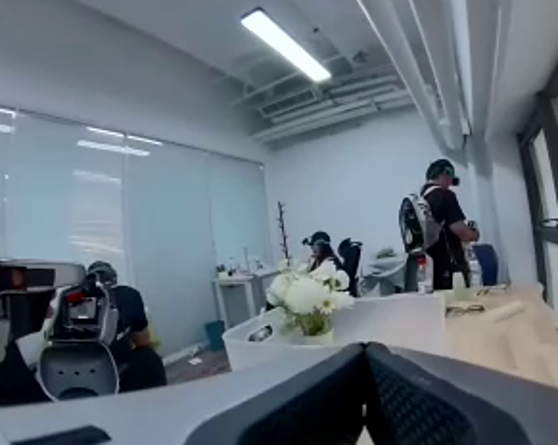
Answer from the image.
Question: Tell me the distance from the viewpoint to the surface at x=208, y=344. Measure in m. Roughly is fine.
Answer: 3.37 meters.

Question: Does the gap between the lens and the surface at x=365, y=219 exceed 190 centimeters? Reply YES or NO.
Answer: YES.

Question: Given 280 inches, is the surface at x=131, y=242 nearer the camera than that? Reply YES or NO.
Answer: YES.

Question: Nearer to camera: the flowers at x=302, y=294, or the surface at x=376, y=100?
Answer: The flowers at x=302, y=294.

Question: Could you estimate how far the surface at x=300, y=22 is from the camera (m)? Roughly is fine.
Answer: 2.69 meters.

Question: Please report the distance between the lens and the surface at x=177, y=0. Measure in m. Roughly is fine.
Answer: 2.35 meters.

